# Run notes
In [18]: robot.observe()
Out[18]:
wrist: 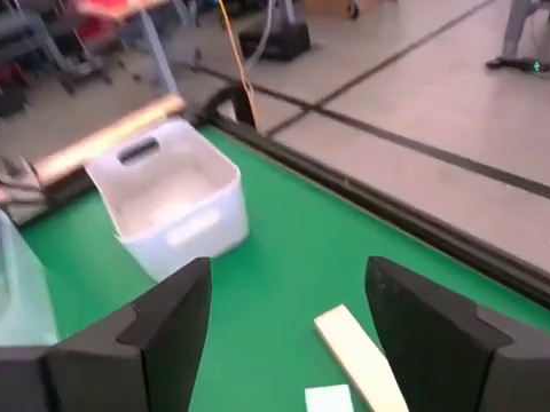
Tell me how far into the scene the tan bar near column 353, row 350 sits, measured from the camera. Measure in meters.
approximately 0.28 meters
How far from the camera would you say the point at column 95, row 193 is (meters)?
approximately 0.53 meters
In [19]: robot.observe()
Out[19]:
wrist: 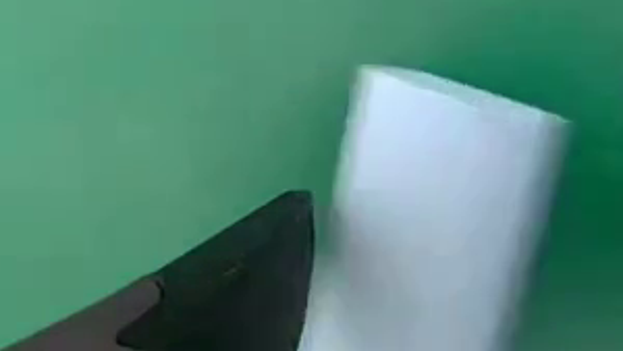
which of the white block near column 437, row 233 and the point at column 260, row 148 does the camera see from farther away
the point at column 260, row 148
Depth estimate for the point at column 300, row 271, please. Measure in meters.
approximately 0.10 meters
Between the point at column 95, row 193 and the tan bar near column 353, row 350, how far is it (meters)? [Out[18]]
approximately 0.43 meters
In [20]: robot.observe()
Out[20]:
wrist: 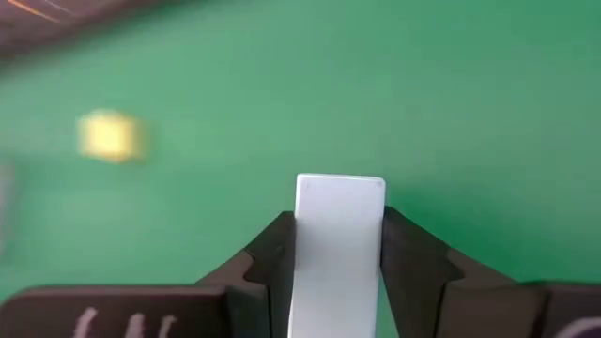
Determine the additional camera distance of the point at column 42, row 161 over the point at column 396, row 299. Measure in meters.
approximately 0.22 meters
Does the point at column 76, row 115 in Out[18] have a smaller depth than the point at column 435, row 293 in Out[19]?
no
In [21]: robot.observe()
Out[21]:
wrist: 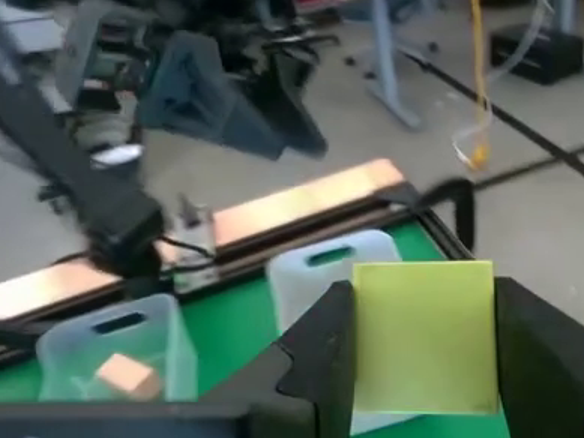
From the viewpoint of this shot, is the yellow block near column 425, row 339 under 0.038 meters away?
no
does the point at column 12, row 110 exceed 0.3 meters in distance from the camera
yes
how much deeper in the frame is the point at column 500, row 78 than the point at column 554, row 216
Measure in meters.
approximately 0.95 meters
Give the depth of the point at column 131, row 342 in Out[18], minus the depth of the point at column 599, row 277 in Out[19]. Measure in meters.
-0.05 meters
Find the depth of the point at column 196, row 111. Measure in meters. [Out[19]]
approximately 0.12 meters
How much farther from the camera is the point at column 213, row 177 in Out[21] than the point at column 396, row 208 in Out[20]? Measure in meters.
2.41 meters
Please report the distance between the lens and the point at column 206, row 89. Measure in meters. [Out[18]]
approximately 2.71 meters
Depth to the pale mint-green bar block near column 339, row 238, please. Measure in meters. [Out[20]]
approximately 0.10 meters
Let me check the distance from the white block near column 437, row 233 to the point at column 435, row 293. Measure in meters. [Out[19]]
approximately 0.01 meters
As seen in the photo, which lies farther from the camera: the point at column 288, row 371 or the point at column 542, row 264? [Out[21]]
the point at column 542, row 264
